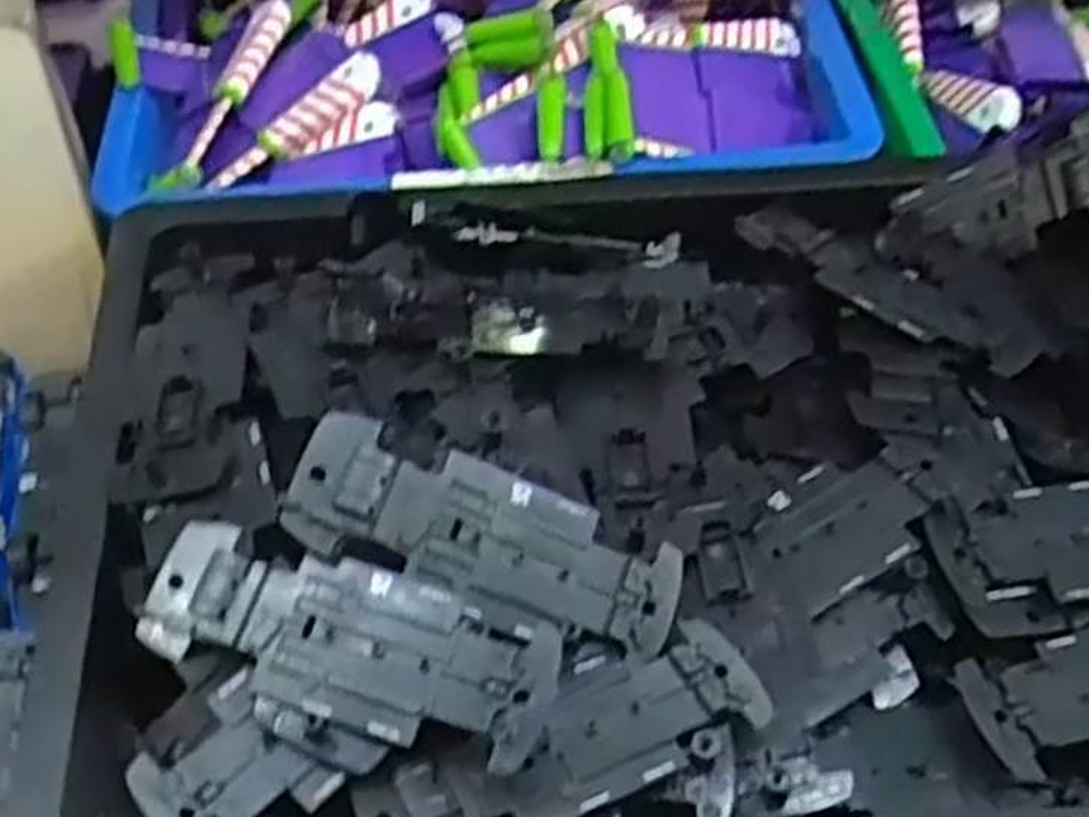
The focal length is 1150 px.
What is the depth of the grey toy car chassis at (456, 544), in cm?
36.2
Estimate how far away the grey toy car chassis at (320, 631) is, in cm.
35.1
